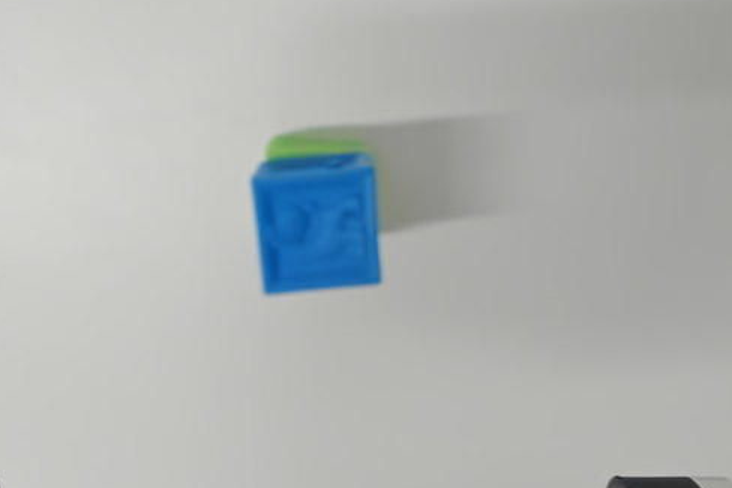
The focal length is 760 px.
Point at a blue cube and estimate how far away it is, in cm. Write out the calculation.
Position in the image: (317, 225)
Edges: (258, 228), (377, 216)
Apparent size = √((377 − 258)² + (228 − 216)²) = 120 px
Actual size ≈ 5.2 cm
Depth = focal length × actual size ÷ apparent size = 760 × 5.2 ÷ 120 = 32.9 cm
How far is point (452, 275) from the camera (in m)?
0.443
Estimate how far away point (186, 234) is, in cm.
43.9
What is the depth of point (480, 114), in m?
0.418
